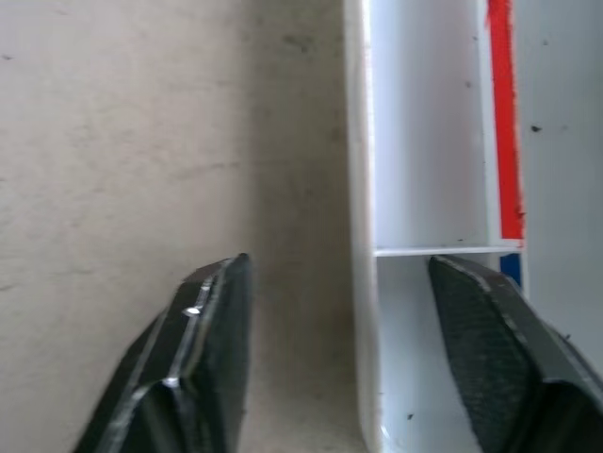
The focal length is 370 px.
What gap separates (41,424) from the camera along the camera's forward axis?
0.104m

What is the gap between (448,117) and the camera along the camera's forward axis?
4.27 inches

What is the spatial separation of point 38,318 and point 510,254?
135 mm

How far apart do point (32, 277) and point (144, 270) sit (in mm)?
33

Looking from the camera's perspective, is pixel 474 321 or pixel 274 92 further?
pixel 274 92

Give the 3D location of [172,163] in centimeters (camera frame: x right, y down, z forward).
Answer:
(-3.6, -1.9, 10.8)

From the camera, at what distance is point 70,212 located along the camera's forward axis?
0.354ft

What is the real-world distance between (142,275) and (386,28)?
0.335 ft

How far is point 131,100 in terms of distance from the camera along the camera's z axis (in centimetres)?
10.9

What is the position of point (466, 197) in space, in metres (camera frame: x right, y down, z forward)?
(0.049, -0.009, 0.106)

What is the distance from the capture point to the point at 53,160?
10.9 centimetres

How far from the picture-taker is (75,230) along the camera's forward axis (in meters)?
0.107

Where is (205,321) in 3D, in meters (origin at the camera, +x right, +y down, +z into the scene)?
(-0.016, 0.017, 0.066)

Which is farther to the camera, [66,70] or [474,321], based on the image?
[66,70]

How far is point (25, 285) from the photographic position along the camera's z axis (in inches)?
4.20

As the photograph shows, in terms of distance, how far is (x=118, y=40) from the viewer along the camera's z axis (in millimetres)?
110

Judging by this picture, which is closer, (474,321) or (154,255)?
(474,321)

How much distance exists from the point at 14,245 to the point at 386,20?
12.8 centimetres

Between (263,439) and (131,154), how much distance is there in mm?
90

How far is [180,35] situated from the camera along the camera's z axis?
0.110m

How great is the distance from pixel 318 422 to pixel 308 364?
0.053ft
